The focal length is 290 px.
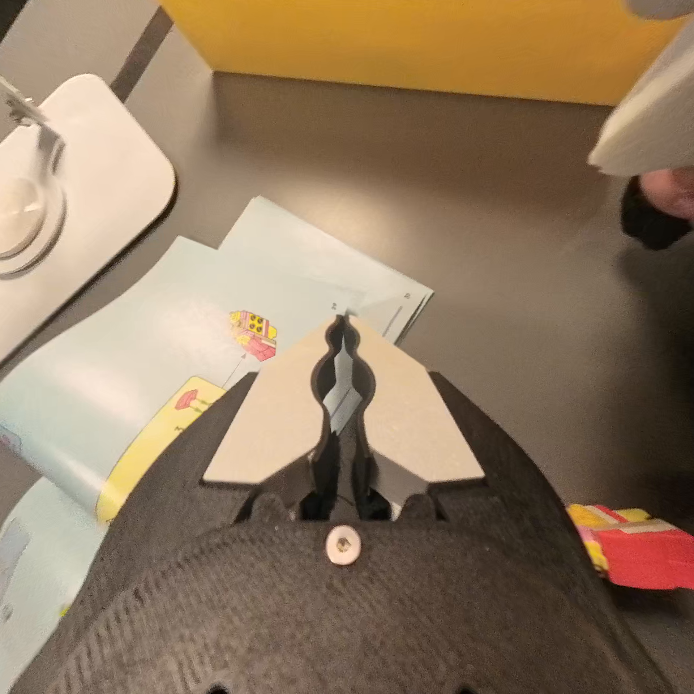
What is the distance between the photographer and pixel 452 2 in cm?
12.4

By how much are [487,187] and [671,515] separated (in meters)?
0.169

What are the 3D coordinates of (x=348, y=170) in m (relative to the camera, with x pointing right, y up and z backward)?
(0.001, 0.106, -0.175)

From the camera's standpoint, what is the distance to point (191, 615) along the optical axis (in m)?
0.042

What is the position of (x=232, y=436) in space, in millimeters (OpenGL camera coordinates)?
(-29, -23, -74)

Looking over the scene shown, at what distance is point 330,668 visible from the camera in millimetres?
38

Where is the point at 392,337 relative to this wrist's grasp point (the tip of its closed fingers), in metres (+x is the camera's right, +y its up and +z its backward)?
(0.024, -0.010, -0.001)

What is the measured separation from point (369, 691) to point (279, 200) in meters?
0.202

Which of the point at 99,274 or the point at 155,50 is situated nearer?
the point at 99,274

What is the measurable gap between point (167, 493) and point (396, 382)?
6.5 centimetres

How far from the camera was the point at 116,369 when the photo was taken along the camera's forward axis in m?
0.153

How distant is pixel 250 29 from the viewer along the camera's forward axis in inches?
6.53

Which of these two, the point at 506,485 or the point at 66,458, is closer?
the point at 506,485

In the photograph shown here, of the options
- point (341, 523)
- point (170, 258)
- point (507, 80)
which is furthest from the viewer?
point (170, 258)

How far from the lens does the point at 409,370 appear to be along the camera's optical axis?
97 millimetres

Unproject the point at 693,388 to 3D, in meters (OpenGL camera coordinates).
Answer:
(0.148, -0.018, -0.124)

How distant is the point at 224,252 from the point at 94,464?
128 millimetres

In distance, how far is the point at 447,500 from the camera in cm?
6.1

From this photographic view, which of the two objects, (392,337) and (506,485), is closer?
(506,485)

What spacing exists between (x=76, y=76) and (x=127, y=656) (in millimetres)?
381

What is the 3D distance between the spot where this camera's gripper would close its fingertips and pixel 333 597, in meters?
0.120

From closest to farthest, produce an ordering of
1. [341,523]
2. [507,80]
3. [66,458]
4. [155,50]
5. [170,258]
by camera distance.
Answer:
1. [341,523]
2. [66,458]
3. [507,80]
4. [170,258]
5. [155,50]

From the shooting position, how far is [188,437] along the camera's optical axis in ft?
0.241

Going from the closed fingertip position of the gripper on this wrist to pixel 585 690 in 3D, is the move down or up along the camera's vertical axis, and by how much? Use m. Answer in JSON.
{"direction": "down", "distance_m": 0.058}

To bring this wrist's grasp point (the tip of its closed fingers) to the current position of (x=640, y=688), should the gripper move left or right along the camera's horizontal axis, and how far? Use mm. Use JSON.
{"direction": "right", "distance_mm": 39}

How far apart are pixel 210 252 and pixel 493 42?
181 millimetres

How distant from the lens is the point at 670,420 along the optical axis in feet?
0.408
